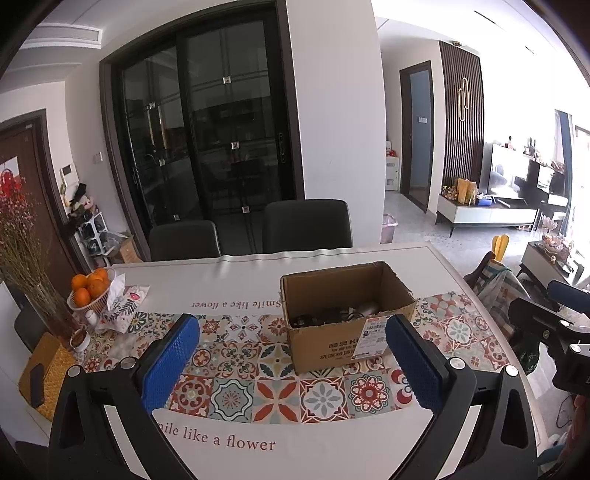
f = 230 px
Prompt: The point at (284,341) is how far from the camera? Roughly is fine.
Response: Roughly 51cm.

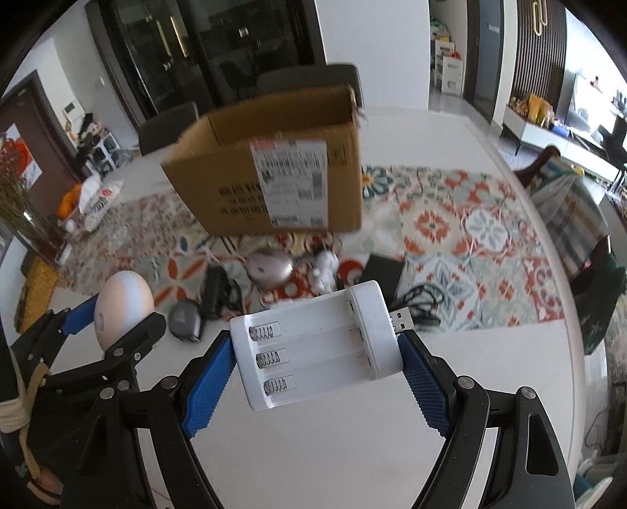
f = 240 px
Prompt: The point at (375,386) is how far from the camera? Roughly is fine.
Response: Roughly 22cm.

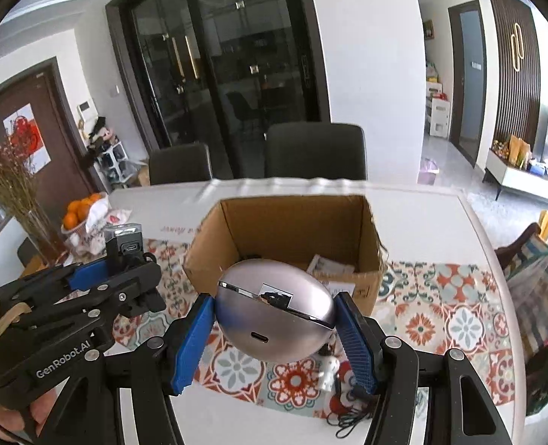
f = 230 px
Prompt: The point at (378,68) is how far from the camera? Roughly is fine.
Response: Roughly 101cm.

